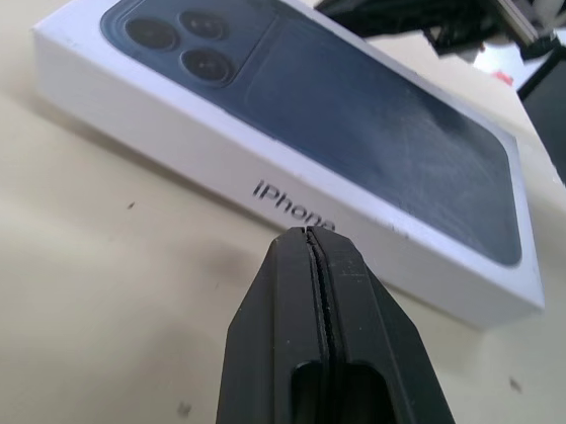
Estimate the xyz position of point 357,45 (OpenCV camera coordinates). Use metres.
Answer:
(0.034, -0.076, 0.180)

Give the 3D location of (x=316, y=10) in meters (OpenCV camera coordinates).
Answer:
(0.016, -0.098, 0.190)

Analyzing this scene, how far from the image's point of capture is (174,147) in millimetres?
114

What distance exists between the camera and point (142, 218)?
0.396 ft

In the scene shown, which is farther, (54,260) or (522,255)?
(522,255)

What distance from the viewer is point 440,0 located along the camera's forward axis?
180 millimetres

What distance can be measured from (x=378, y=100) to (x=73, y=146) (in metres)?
0.112

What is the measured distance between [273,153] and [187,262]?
4.1 cm

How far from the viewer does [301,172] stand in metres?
0.113

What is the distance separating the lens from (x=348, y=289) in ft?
0.227

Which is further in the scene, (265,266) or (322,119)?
(322,119)

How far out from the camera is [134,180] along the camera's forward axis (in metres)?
0.127

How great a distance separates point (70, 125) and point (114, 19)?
0.039m

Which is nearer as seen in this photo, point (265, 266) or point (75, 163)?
point (265, 266)

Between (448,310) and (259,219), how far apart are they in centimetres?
7.6

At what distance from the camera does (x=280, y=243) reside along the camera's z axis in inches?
3.29

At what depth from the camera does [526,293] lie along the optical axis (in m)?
0.135

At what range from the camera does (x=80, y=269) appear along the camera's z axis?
0.337ft

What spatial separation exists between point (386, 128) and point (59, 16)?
0.111 meters

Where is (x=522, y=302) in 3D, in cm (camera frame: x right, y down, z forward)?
(8.1, 3.0, 13.6)

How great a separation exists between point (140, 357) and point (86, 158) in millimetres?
67
